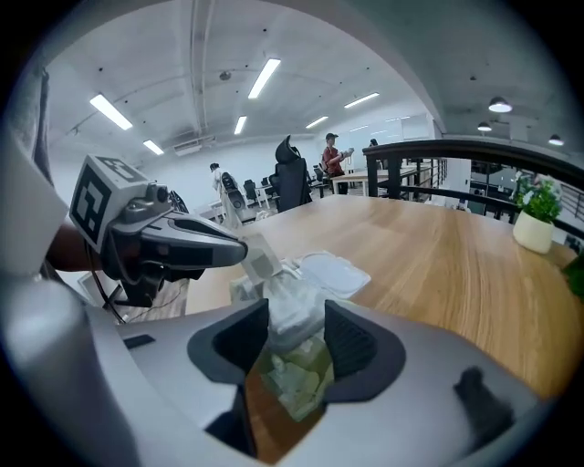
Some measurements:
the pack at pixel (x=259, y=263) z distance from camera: 16.0 cm
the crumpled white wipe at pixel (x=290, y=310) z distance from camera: 11.0 cm
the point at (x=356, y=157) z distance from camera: 467.8 cm
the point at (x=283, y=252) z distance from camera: 33.9 cm
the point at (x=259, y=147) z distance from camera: 483.4 cm
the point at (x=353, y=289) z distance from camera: 13.0 cm
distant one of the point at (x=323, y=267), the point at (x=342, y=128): the point at (x=342, y=128)
